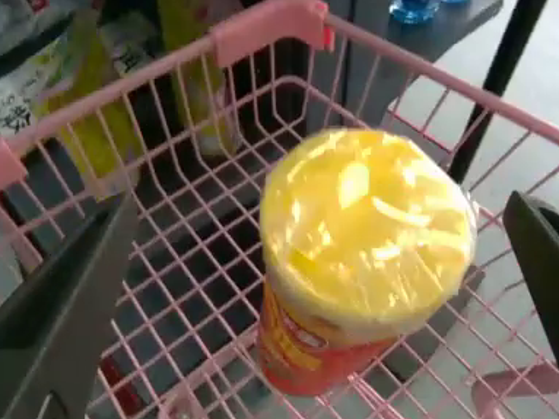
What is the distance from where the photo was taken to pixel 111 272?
0.10 meters

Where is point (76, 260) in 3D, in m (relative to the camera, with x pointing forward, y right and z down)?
(0.096, -0.041, 0.010)

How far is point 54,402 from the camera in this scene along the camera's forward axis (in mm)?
77

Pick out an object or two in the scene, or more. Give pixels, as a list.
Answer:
- lid (364,247)

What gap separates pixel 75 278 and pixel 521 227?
100 mm

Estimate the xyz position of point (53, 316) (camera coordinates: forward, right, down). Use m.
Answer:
(0.083, -0.040, 0.019)

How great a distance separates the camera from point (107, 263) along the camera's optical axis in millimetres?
103

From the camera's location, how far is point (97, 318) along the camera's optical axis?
0.315 ft

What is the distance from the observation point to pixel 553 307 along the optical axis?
0.325 ft

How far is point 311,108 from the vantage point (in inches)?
21.41

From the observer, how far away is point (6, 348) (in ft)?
0.26

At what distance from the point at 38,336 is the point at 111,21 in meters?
0.56

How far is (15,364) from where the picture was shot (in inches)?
2.83
